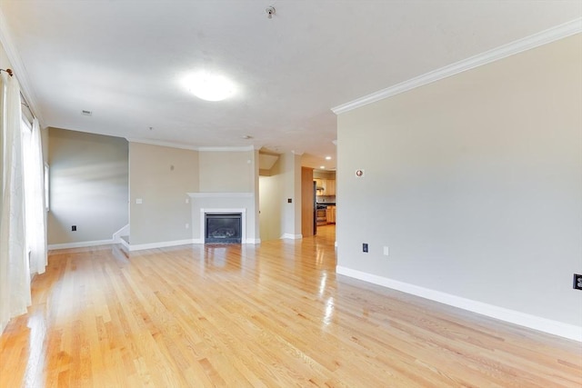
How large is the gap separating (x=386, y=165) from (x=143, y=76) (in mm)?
3076

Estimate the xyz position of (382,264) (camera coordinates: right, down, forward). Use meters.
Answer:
(1.20, 0.93, 3.25)

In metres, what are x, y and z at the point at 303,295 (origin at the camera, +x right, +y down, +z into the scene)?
(0.15, 1.23, 2.97)

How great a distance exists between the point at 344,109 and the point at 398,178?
4.36 feet

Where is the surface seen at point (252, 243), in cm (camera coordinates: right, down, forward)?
(-101, 128, 642)

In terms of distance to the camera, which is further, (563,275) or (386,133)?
(386,133)

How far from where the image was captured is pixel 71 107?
3.71 m

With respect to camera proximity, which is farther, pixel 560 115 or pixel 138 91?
pixel 138 91

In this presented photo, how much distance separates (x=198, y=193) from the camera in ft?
21.2

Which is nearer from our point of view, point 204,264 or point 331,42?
point 331,42

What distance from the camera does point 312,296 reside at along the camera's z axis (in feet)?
9.68

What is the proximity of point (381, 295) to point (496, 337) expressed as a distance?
3.56 feet

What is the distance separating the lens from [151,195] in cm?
579

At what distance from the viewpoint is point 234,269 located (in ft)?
13.5

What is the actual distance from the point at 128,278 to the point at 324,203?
905 centimetres

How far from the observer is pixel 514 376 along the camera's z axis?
1.62 m

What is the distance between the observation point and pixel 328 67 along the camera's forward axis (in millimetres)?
2578

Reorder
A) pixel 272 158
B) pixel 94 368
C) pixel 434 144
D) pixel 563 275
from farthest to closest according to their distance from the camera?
pixel 272 158 → pixel 434 144 → pixel 563 275 → pixel 94 368

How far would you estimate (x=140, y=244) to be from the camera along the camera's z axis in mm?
5570

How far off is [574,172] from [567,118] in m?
0.45

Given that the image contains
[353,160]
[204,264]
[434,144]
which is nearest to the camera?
[434,144]

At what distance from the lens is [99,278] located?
3617 mm

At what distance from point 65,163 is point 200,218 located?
319 centimetres
